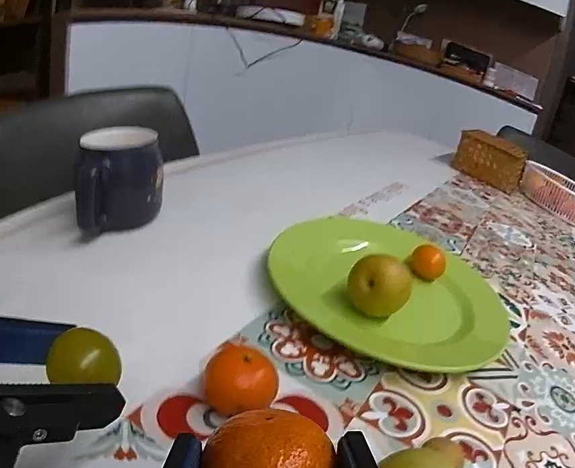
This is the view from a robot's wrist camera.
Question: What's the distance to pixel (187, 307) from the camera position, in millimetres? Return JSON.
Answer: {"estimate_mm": 295}

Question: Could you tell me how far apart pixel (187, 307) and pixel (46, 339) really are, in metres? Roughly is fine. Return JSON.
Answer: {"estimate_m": 0.16}

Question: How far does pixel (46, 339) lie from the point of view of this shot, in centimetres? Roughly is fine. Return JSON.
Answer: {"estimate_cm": 14}

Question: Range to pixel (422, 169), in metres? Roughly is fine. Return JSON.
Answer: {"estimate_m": 0.82}

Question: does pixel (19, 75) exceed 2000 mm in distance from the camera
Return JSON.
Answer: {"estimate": false}

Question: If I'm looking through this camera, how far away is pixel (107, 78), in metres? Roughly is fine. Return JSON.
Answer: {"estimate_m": 0.94}

